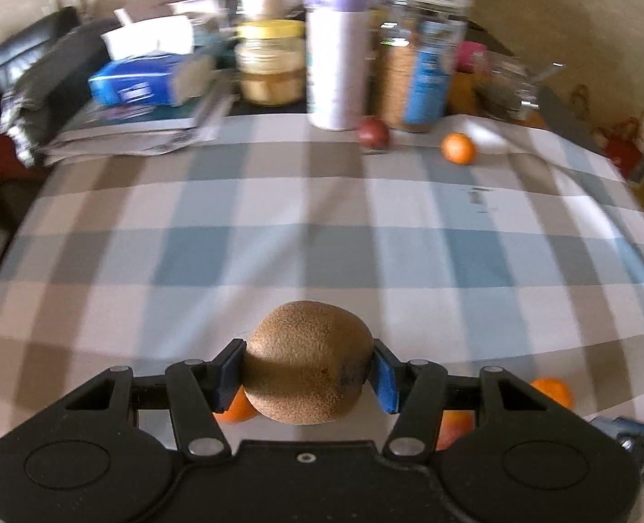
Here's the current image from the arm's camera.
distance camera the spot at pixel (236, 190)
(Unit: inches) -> 12.8
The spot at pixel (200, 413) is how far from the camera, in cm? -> 7.0
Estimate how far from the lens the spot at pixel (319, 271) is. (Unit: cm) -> 27.4
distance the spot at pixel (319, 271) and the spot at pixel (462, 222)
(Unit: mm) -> 150
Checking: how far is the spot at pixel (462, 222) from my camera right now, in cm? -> 31.0
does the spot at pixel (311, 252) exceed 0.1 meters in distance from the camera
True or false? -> True.
